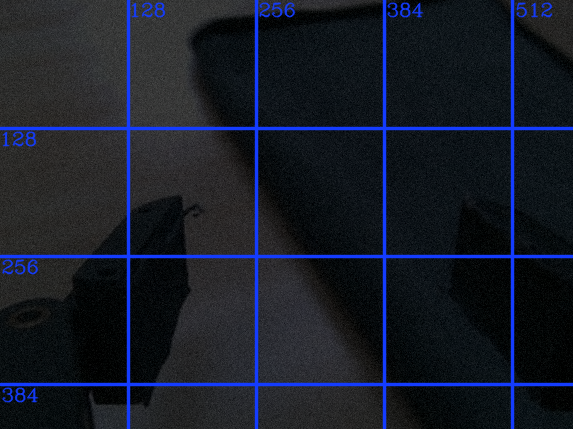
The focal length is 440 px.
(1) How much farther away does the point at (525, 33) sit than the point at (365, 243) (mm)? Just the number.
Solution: 88
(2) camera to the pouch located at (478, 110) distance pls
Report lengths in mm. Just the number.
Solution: 210
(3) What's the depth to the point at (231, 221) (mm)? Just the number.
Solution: 160
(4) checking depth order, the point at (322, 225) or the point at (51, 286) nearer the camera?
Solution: point at (51, 286)
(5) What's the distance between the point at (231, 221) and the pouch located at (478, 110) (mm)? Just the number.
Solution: 132
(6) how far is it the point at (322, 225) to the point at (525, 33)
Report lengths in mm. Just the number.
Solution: 181
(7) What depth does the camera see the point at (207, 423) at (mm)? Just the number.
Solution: 122
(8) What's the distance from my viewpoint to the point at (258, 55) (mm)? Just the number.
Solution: 211
